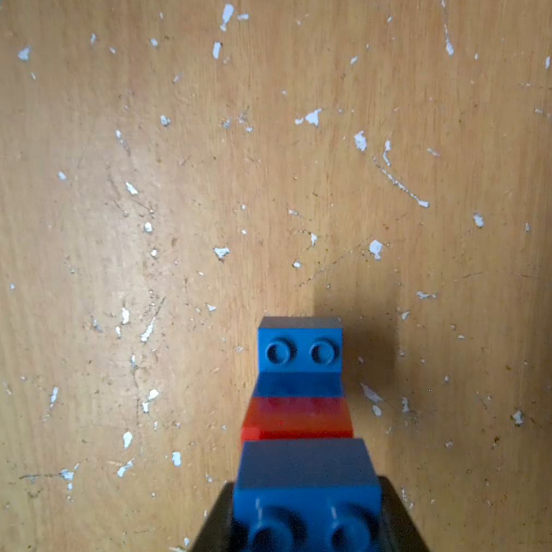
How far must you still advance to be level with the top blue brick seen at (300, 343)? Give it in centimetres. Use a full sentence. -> Depth-wise, along the approach, the top blue brick seen at (300, 343) lies in front of the fingers by 4.8 centimeters.
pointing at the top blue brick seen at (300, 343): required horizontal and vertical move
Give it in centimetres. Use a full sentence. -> To line the gripper up with the top blue brick seen at (300, 343), it should move 0.1 centimeters right and 1.4 centimeters up.
